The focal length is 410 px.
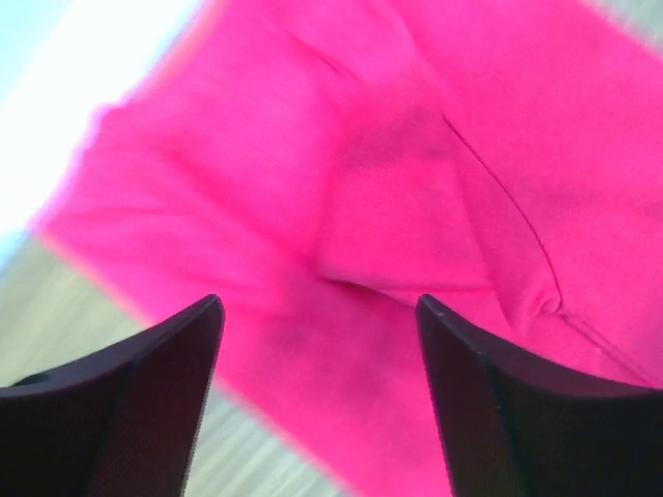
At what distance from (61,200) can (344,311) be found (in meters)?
0.169

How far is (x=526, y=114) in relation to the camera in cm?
18.2

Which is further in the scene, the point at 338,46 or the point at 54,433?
the point at 338,46

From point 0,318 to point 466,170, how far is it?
0.892 feet

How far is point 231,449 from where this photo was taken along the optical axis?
216 millimetres

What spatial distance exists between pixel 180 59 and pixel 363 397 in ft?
0.641

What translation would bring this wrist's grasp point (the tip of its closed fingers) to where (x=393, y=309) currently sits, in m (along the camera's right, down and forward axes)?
(0.034, 0.010, 0.048)

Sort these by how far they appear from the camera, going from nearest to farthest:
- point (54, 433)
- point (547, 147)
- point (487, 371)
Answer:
1. point (54, 433)
2. point (487, 371)
3. point (547, 147)

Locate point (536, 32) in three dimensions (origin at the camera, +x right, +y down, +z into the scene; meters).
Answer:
(0.090, -0.099, 0.179)

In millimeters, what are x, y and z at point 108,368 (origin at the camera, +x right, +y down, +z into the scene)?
(-46, 23, 81)

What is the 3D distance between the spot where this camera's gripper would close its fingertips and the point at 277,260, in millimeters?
61

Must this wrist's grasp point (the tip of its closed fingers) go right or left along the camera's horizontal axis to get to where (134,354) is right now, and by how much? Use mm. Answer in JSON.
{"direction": "left", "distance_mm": 39}

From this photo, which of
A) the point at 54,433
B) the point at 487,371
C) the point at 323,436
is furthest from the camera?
the point at 323,436

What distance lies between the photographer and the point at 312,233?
0.201 meters

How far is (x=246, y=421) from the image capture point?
0.214 m

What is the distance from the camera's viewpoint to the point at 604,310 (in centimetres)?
18.1

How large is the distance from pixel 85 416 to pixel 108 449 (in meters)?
0.011

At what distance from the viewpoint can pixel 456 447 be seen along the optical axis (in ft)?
0.341

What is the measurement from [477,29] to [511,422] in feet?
0.579

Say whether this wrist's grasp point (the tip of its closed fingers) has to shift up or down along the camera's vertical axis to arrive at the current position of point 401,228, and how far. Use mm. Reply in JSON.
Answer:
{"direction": "up", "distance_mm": 29}

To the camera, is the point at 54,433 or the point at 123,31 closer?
the point at 54,433

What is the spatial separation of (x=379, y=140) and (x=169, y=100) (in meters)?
0.112

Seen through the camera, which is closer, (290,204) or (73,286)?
(290,204)

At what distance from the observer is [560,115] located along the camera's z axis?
180 millimetres

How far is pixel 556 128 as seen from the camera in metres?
0.180

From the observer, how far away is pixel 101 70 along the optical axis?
215mm

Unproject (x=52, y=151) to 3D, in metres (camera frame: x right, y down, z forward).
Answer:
(-0.157, -0.057, 0.223)
